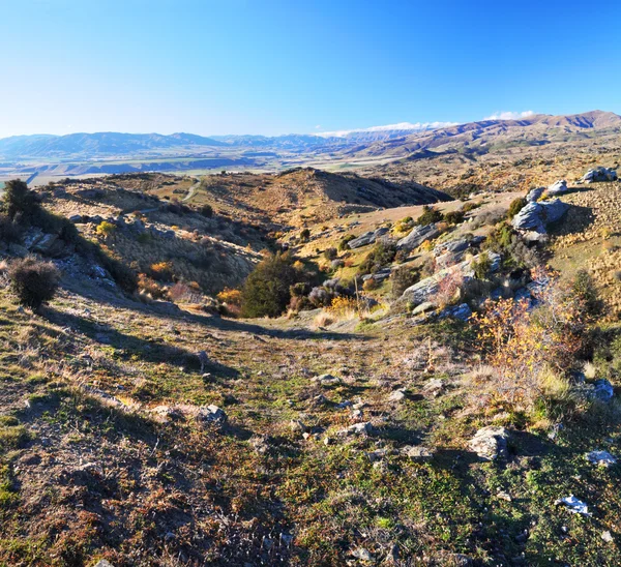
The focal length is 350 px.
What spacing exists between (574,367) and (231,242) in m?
51.7

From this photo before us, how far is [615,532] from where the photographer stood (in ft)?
15.8

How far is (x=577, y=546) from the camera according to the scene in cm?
467

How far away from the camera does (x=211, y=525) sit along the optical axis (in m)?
4.70

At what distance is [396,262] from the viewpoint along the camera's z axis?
27.2m

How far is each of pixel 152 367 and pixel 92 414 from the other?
12.6 feet

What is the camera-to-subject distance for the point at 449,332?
13.5m

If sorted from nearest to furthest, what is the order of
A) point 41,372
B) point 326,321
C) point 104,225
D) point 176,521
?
point 176,521, point 41,372, point 326,321, point 104,225

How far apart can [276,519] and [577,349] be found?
9563mm

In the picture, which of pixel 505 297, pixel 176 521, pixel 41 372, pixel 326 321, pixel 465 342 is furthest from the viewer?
pixel 326 321

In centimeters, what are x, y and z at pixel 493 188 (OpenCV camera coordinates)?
(3688, -1912, 7062)

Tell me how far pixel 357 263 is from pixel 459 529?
28.9 metres

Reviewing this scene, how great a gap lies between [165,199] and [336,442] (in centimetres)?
8080

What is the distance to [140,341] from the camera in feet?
41.4

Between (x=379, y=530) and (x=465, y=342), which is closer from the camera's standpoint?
(x=379, y=530)

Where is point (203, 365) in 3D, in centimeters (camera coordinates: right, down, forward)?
(-344, 264, 1123)

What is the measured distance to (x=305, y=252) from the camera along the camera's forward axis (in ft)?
150

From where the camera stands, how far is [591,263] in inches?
607

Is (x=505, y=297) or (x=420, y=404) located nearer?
(x=420, y=404)

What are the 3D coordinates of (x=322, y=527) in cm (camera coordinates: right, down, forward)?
(17, 346, 497)

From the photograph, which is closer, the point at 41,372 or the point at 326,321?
the point at 41,372

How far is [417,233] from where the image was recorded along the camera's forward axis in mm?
30328

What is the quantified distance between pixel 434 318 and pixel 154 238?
3666cm
